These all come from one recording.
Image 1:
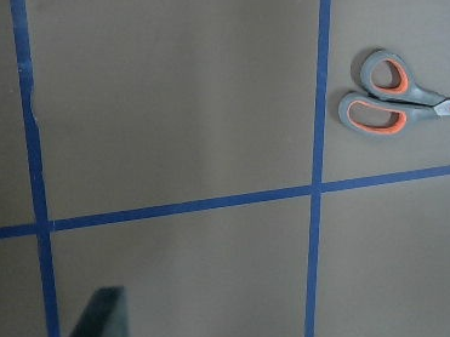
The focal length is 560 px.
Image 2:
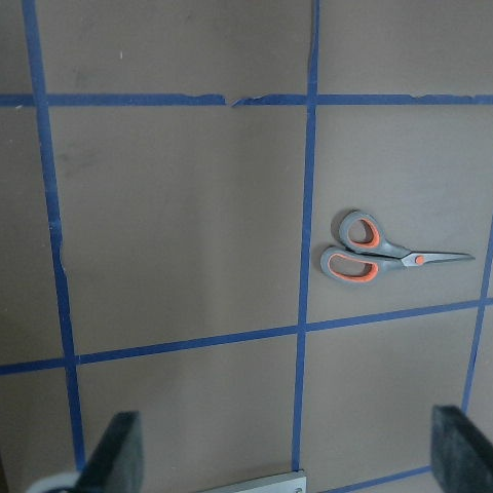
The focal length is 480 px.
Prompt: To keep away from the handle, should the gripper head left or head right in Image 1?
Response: left

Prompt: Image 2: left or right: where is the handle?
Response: right

